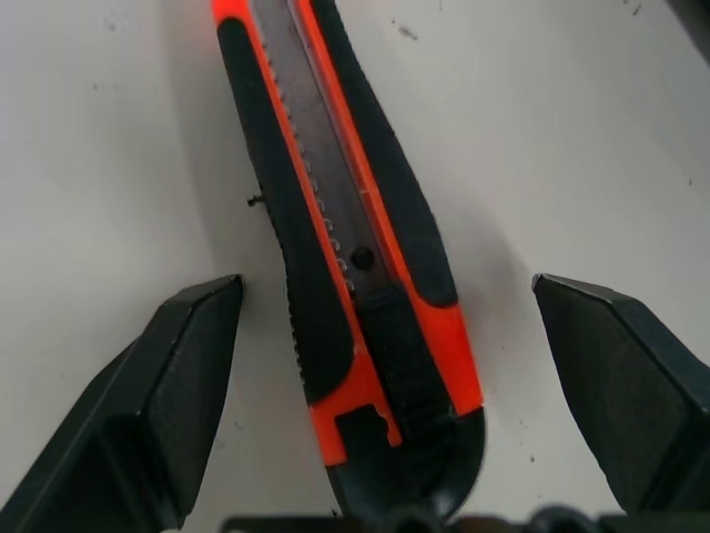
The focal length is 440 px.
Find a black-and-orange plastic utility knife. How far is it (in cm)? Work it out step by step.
Pixel: (352, 278)
Edges: (285, 270), (439, 233)
Size in pixels = sqrt((439 - 285)**2 + (270 - 233)**2) = 158 px
Actual size ~ 3.4 cm
Depth = focal length * actual size / size in pixels = 440 * 3.4 / 158 = 9.5 cm
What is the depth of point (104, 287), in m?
0.096
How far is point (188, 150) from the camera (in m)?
0.104
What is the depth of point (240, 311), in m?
0.100
